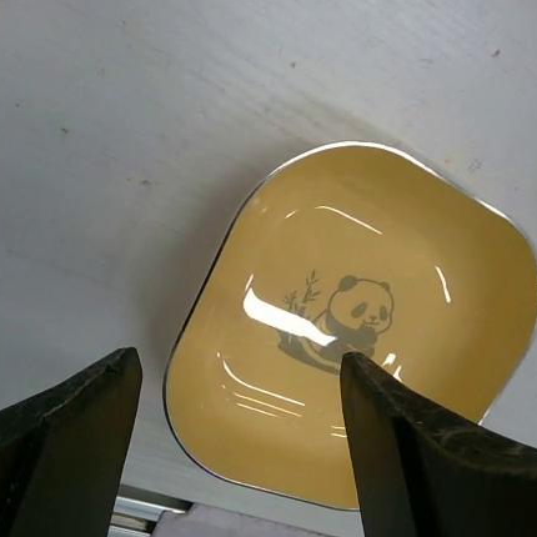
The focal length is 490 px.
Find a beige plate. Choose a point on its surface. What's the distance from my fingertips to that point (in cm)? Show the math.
Where the fingertips would meet: pixel (237, 358), depth ≈ 14.9 cm
Beige plate: pixel (355, 251), depth ≈ 21.7 cm
Ahead = object depth - fingertip depth = 21.7 - 14.9 = 6.8 cm
Right of the fingertips ≈ 4.9 cm
Down from the fingertips ≈ -3.9 cm
Total distance = √(ahead² + right² + down²) = √(6.8² + 4.9² + (-3.9)²) = 9.2 cm
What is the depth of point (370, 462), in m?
0.107
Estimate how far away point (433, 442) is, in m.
0.076
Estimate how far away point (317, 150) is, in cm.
19.0
